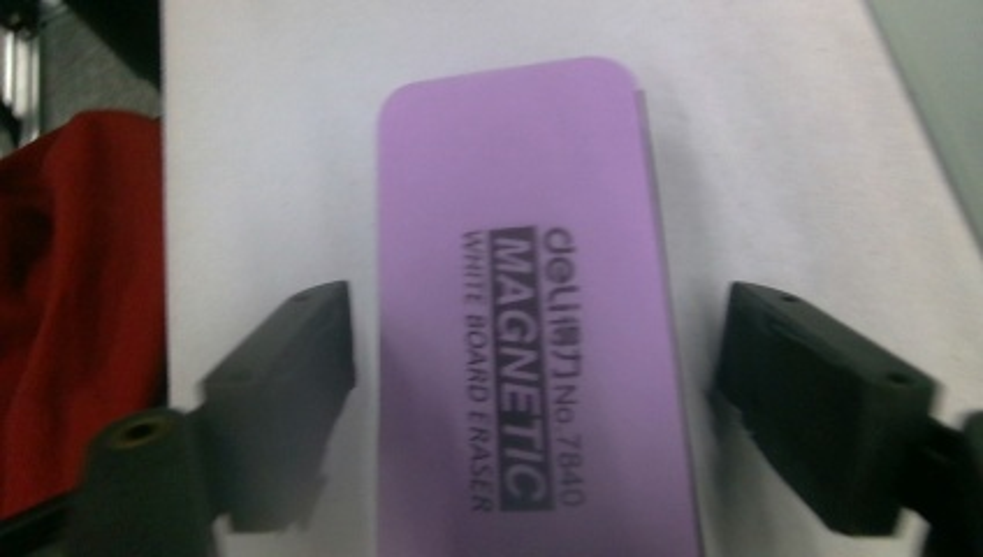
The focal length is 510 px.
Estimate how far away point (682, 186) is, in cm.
11.5
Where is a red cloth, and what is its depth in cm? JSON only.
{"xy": [79, 179], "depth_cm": 22.7}
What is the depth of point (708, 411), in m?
0.103
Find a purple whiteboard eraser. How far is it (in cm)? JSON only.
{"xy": [534, 458], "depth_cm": 7.5}
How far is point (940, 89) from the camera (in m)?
0.106
